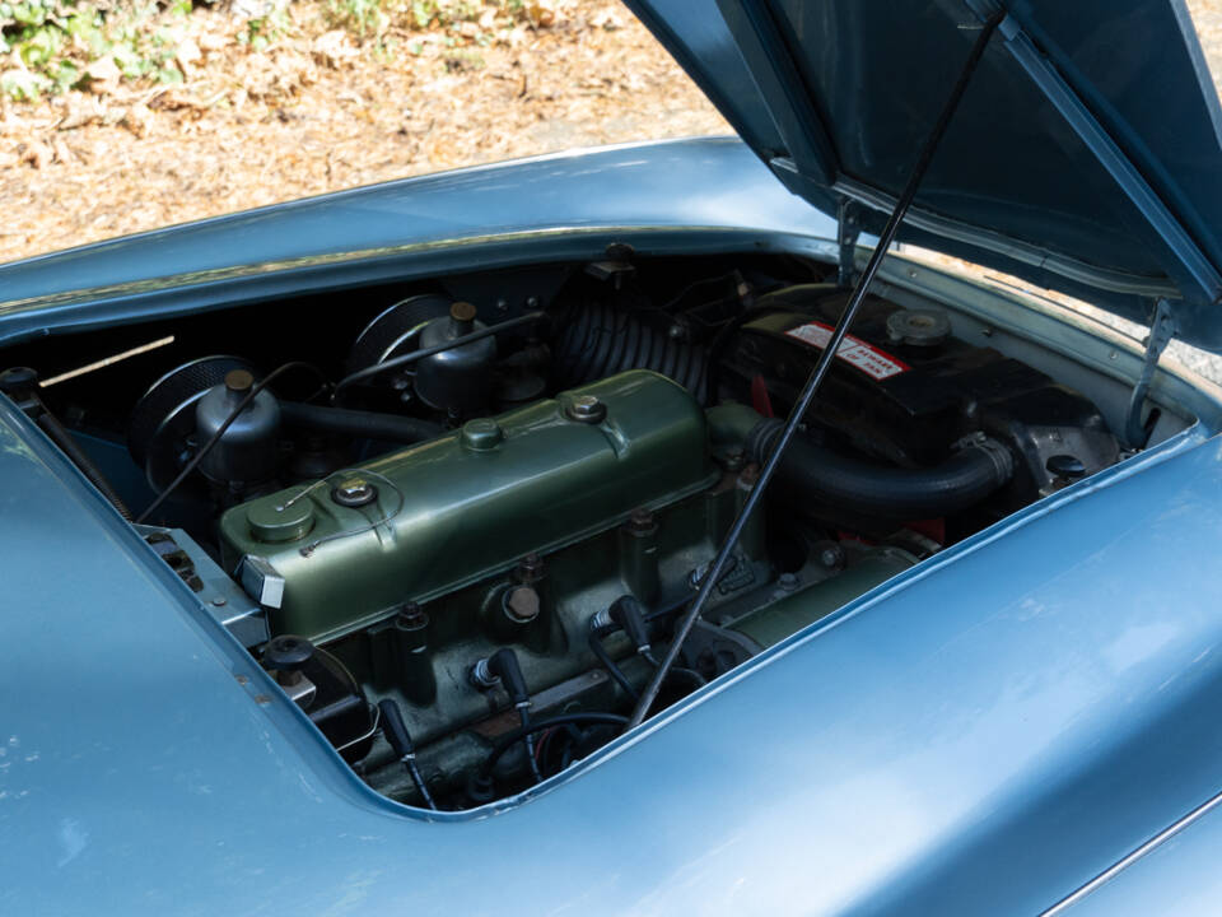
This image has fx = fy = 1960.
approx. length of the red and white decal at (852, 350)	0.12 m.
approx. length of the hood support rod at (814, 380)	0.64 m.
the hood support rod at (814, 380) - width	0.01 m.
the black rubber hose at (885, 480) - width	0.04 m.
